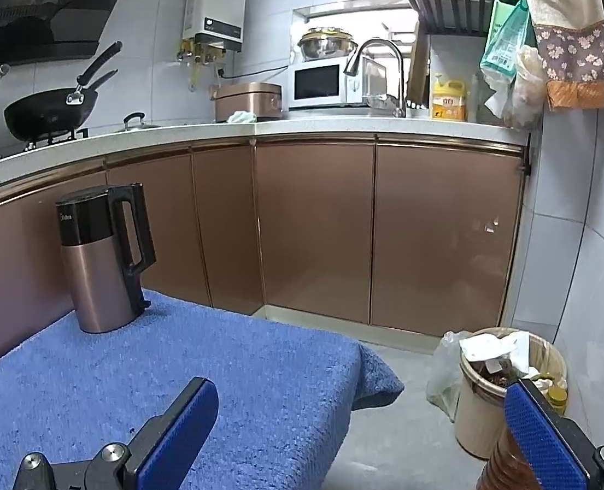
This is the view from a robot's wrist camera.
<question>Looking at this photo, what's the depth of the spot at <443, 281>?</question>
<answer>About 39.0 in from the camera.</answer>
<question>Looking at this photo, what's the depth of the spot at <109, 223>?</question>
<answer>About 20.0 in from the camera.</answer>
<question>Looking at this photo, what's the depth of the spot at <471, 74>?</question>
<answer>About 46.4 in from the camera.</answer>
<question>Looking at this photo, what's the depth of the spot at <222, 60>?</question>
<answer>About 64.6 in from the camera.</answer>
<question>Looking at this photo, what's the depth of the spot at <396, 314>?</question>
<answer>About 43.4 in from the camera.</answer>
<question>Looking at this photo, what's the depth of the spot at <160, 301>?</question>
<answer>About 24.4 in from the camera.</answer>
